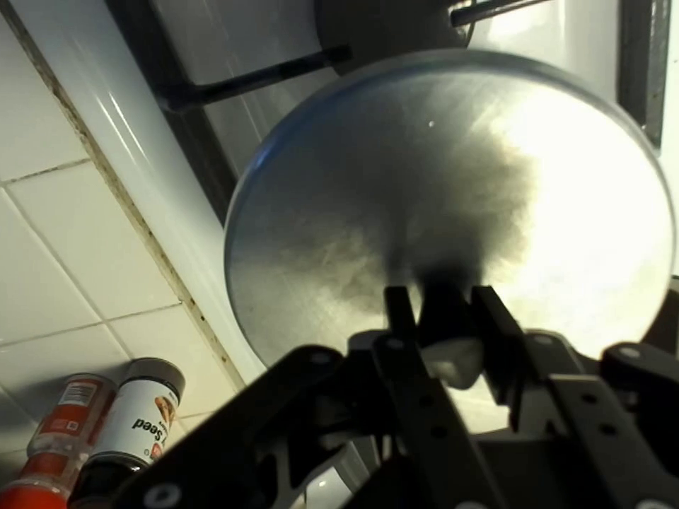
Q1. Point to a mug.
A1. Mug not visible.

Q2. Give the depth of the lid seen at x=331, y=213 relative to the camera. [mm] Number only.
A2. 156

